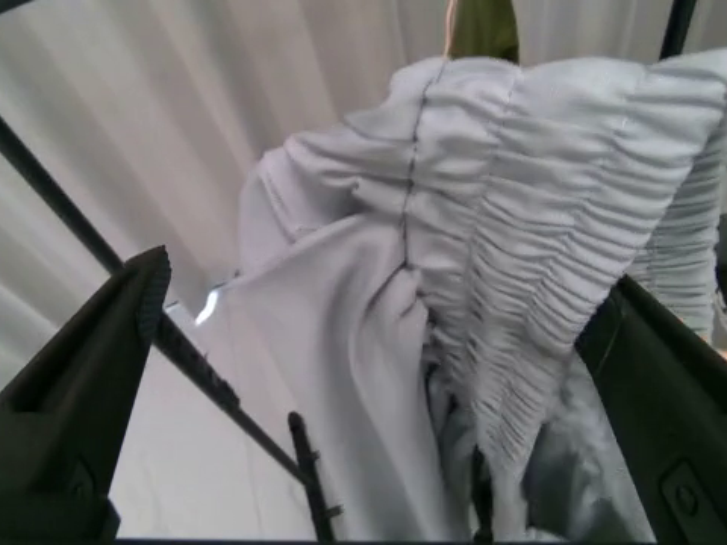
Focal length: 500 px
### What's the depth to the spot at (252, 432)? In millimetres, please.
885 millimetres.

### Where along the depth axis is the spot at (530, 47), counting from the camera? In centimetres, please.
133 centimetres.

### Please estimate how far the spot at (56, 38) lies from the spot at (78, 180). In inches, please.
13 inches.

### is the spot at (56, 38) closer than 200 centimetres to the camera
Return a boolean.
True

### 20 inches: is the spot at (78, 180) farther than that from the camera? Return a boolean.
True

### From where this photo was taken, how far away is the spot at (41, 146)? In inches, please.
41 inches.

